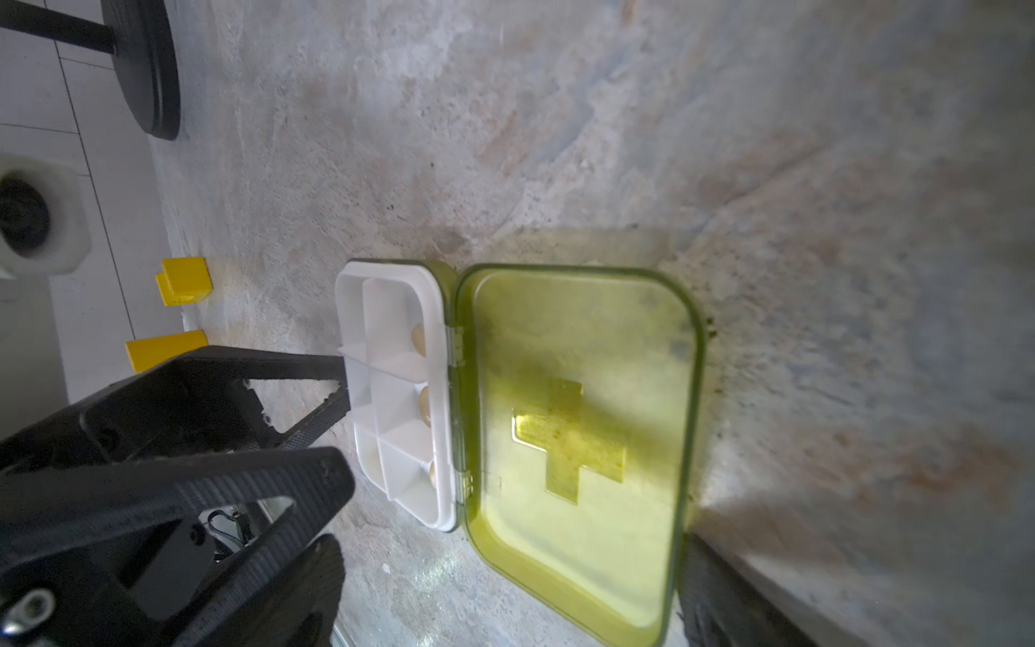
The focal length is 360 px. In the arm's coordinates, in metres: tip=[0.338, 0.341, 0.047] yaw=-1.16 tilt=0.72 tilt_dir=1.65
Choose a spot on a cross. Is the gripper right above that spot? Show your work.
Cross: at (555, 427)
Going straight down, the gripper lands at: (564, 490)
Gap right in the picture ~ -0.003 m
Gap up in the picture ~ 0.020 m
Picture right, in the arm's axes = (cos(yaw), sin(yaw)) = (cos(-1.16), sin(-1.16)) = (0.399, -0.917)
Picture up, in the arm's axes = (-sin(yaw), cos(yaw)) = (0.917, 0.399)
Move = gap right * picture right + gap up * picture up = -0.003 * (0.399, -0.917) + 0.020 * (0.917, 0.399) = (0.017, 0.011) m
Goal = tip + move = (0.338, 0.341) + (0.017, 0.011) = (0.355, 0.352) m
Length of the move = sqrt(0.017**2 + 0.011**2) = 0.02025 m
Lined up (within 0.02 m)? 0.02025 >= 0.02, so no
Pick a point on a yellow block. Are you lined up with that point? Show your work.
Yellow block: at (185, 284)
Going straight down, the gripper lands at: (564, 490)
Gap right in the picture ~ -0.375 m
Gap up in the picture ~ 0.040 m
Picture right, in the arm's axes = (cos(yaw), sin(yaw)) = (cos(-1.16), sin(-1.16)) = (0.399, -0.917)
Picture up, in the arm's axes = (-sin(yaw), cos(yaw)) = (0.917, 0.399)
Move = gap right * picture right + gap up * picture up = -0.375 * (0.399, -0.917) + 0.040 * (0.917, 0.399) = (-0.113, 0.360) m
Goal = tip + move = (0.338, 0.341) + (-0.113, 0.360) = (0.225, 0.701) m
Length of the move = sqrt((-0.113)**2 + 0.360**2) = 0.377 m
Lined up (within 0.02 m)? 0.377 >= 0.02, so no
